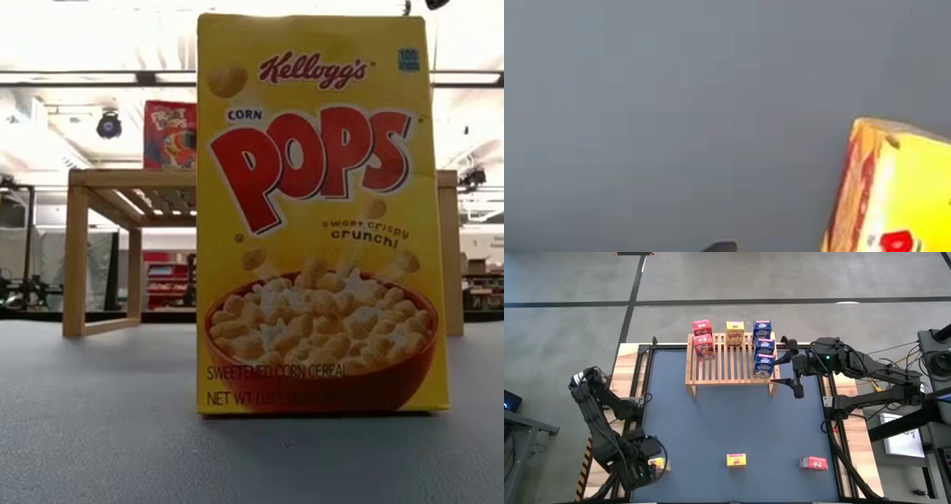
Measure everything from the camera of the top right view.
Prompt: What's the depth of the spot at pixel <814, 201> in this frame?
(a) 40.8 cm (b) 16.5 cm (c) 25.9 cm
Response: (c)

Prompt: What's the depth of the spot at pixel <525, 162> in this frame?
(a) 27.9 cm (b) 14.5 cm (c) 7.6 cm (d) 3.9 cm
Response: (a)

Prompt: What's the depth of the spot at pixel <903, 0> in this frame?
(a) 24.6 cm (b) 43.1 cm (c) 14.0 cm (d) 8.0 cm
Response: (a)

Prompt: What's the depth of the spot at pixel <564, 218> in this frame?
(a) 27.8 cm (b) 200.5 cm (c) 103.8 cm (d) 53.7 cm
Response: (a)

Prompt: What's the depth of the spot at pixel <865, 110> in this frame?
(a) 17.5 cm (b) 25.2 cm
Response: (b)

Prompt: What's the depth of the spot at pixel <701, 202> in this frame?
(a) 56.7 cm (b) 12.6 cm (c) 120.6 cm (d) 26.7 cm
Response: (d)

